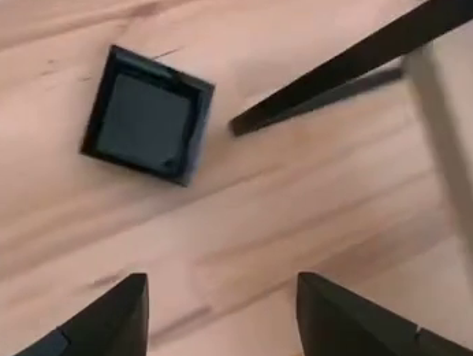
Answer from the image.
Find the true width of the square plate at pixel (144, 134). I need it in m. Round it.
0.06

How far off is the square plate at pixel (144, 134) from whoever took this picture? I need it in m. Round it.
0.25

